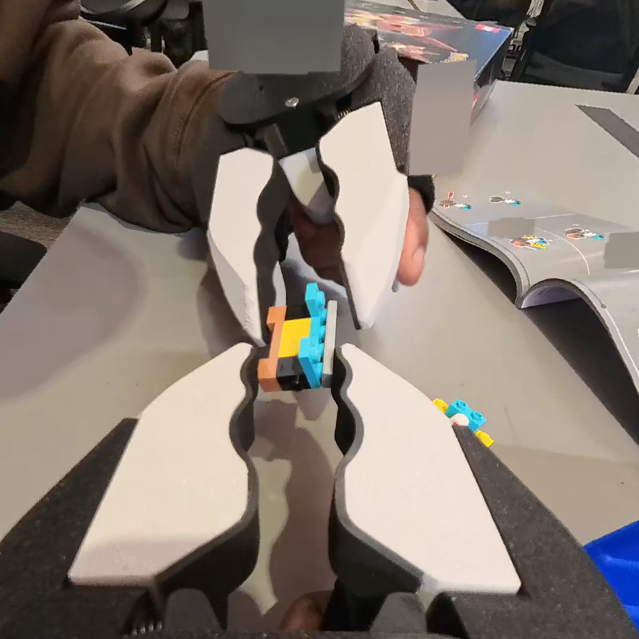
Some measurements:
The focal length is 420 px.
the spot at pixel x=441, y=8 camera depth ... 184 cm
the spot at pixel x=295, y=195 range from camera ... 21 cm
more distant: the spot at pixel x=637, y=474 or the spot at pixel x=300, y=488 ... The spot at pixel x=637, y=474
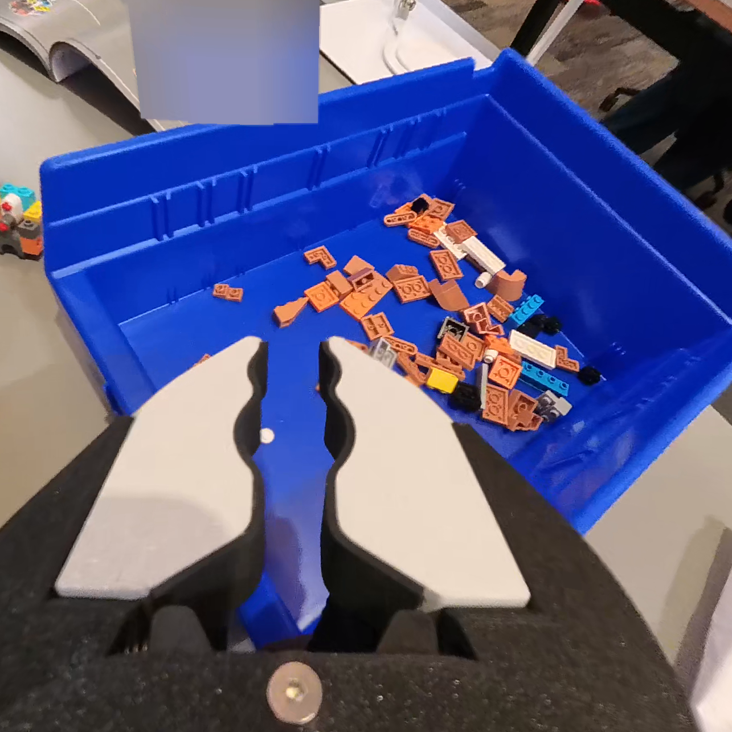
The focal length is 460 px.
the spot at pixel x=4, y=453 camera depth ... 19 cm
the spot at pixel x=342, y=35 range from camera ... 44 cm
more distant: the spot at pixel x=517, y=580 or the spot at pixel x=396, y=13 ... The spot at pixel x=396, y=13
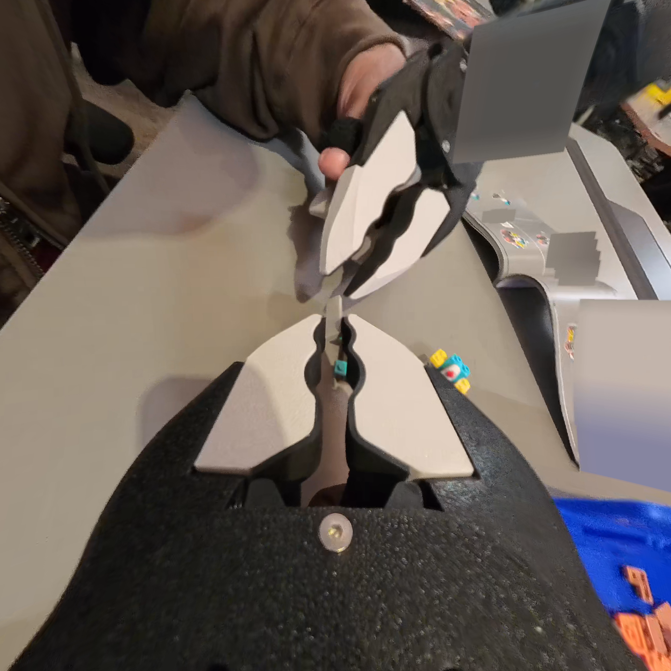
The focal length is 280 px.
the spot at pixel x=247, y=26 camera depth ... 20 cm
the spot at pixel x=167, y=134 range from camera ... 23 cm
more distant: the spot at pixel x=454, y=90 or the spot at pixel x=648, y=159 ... The spot at pixel x=648, y=159
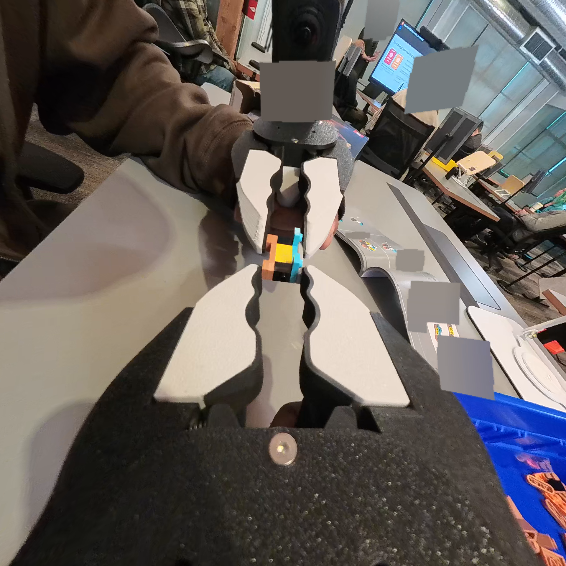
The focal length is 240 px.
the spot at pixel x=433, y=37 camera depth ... 424 cm
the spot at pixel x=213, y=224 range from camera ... 28 cm
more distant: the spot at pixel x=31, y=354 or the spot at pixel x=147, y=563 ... The spot at pixel x=31, y=354
